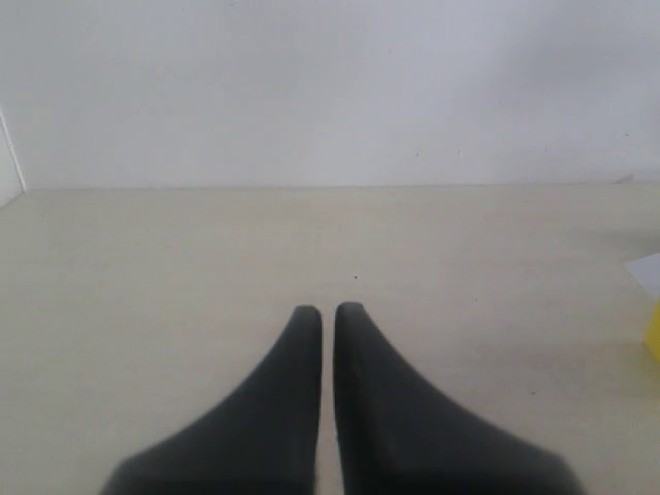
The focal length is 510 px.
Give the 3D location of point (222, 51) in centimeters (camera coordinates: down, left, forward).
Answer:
(-20.0, 12.2, 58.8)

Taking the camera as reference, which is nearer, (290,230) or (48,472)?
(48,472)

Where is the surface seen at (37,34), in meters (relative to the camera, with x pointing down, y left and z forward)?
(-0.215, 0.329, 0.580)

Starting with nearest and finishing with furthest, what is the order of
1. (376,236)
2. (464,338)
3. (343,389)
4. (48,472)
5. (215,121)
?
(343,389) < (48,472) < (464,338) < (376,236) < (215,121)

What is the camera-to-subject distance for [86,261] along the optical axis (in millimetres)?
515

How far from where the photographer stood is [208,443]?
6.1cm

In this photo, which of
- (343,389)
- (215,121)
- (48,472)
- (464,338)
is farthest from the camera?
(215,121)

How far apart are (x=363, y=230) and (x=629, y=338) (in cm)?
27.6

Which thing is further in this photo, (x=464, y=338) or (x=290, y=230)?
(x=290, y=230)

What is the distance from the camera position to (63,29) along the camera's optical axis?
0.576 meters

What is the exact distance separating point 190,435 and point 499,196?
0.660 m

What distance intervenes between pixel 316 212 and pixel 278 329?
0.221m

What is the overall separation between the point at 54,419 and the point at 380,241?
1.124 ft

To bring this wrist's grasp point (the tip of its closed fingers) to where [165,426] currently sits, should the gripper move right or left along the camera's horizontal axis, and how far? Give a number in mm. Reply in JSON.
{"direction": "left", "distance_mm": 109}

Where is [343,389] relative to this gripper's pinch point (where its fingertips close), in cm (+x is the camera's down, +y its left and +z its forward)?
(-0.1, -0.1, -2.5)

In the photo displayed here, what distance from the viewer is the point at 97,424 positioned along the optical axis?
34.0 cm

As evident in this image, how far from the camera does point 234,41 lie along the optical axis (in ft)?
1.910

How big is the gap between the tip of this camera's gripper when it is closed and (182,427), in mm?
260

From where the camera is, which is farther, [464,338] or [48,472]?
[464,338]

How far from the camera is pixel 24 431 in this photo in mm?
333

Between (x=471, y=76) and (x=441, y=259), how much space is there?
0.229 m

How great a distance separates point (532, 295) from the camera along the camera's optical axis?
0.479 m

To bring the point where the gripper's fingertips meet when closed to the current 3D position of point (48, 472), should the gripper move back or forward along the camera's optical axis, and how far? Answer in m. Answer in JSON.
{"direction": "forward", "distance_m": 0.187}

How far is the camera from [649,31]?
0.576 m

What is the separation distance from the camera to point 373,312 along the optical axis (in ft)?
1.468

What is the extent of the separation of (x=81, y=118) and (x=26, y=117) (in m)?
0.068

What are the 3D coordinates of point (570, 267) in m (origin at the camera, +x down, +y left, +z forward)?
(0.044, -0.248, 0.523)
